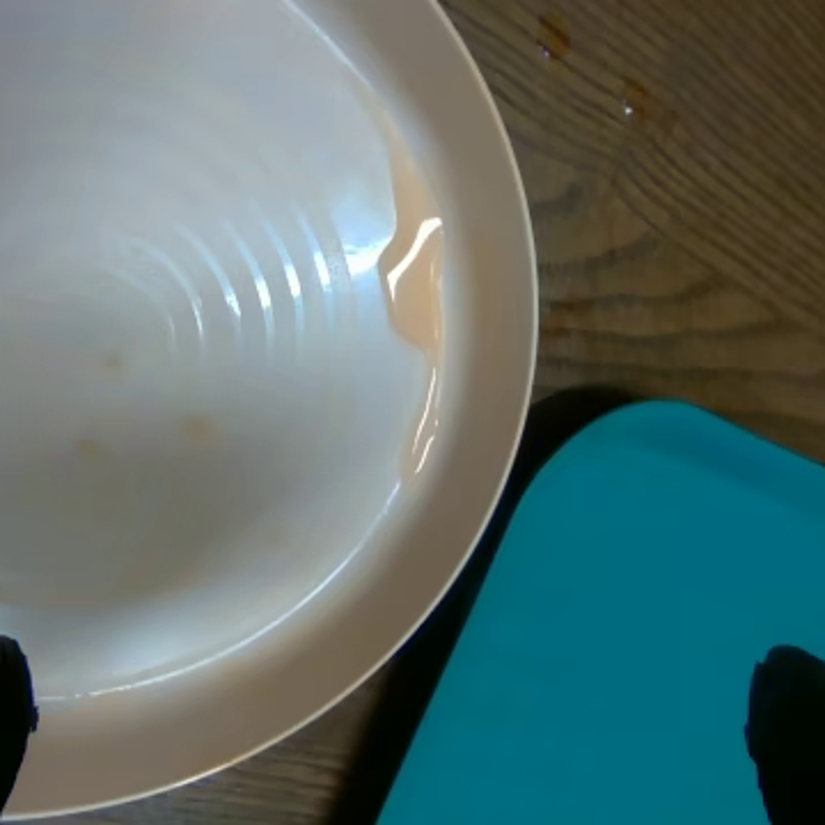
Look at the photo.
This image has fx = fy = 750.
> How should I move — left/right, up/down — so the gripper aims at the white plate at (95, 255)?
6.2 cm left, 3.3 cm up
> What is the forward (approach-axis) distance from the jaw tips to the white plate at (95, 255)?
8.6 cm
